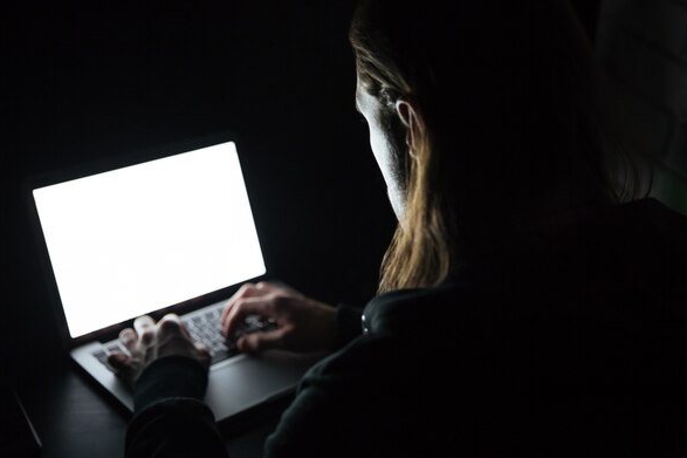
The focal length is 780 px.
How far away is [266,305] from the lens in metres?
1.16

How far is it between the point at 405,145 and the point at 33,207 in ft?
1.91

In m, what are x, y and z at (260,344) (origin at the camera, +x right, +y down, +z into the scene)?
(-0.12, 0.17, 1.13)

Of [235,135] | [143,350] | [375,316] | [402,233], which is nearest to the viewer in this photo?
[375,316]

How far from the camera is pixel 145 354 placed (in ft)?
3.53

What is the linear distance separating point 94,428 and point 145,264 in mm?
271

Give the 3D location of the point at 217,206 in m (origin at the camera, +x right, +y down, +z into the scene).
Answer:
(-0.21, -0.04, 1.28)

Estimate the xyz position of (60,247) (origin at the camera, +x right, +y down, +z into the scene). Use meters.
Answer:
(-0.42, 0.03, 1.14)

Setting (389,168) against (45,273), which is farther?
(45,273)

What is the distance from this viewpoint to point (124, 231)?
47.0 inches

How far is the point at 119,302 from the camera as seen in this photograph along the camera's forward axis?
1.19m

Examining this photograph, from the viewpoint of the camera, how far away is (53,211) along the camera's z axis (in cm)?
113

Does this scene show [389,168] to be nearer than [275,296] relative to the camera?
Yes

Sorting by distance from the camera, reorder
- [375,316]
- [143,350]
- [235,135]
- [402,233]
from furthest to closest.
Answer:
[235,135] → [143,350] → [402,233] → [375,316]

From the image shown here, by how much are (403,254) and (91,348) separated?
1.84 feet

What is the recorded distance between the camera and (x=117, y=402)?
1058 mm

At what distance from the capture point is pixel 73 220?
3.77 ft

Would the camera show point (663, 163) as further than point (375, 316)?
Yes

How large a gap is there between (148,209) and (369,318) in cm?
61

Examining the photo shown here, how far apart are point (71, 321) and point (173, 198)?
0.24 metres

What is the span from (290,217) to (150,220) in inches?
11.0

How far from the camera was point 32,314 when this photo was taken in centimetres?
119

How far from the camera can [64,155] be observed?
1161mm
